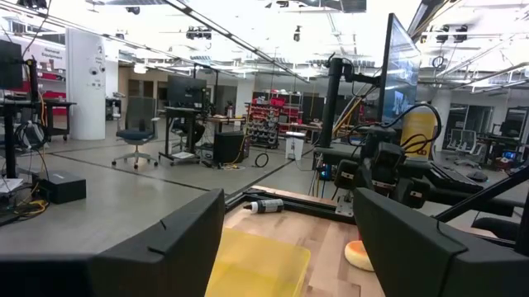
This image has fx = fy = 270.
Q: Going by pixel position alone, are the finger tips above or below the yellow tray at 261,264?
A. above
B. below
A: A.
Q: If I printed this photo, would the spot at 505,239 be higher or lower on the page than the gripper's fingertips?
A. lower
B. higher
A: A.
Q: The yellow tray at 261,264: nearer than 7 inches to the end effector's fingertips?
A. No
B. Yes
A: A.
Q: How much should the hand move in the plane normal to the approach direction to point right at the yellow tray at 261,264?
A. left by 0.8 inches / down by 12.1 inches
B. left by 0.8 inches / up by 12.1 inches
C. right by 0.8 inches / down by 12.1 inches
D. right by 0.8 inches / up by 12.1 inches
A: A.
